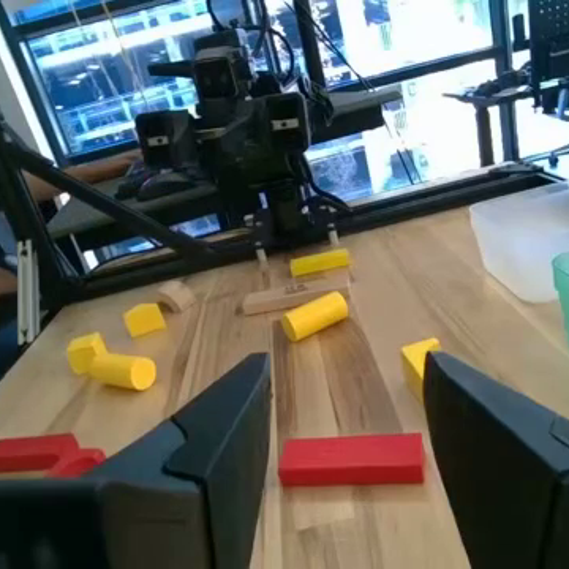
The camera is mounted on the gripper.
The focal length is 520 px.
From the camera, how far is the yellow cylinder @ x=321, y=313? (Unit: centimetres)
Depth: 49.6 cm.

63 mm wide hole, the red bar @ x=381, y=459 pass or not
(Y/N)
Y

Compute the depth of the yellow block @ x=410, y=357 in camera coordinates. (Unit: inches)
The yellow block @ x=410, y=357 sits about 14.8 in away.

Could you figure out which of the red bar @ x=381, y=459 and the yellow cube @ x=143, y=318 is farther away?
I think the yellow cube.

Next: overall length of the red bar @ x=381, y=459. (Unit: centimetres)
8.9 cm or so.

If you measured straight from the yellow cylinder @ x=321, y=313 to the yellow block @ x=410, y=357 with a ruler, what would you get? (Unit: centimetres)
That's roughly 13.7 cm.

